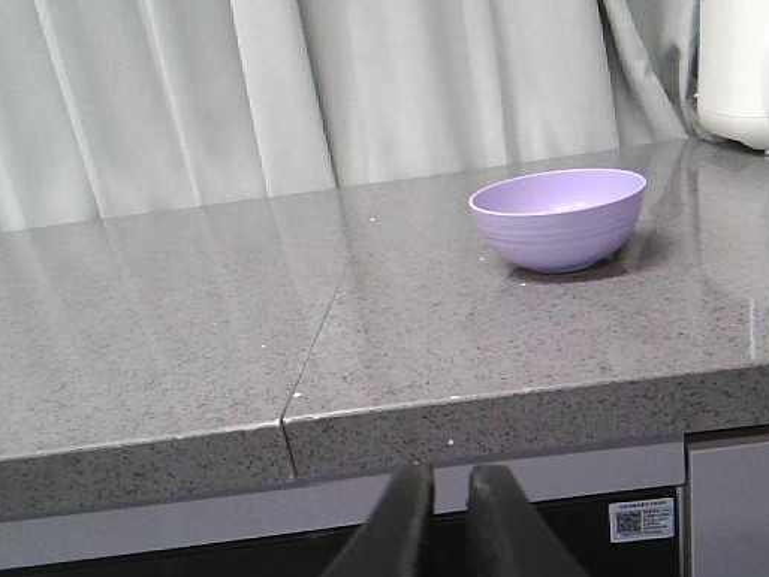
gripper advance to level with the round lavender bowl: 15.8 inches
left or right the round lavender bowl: Right
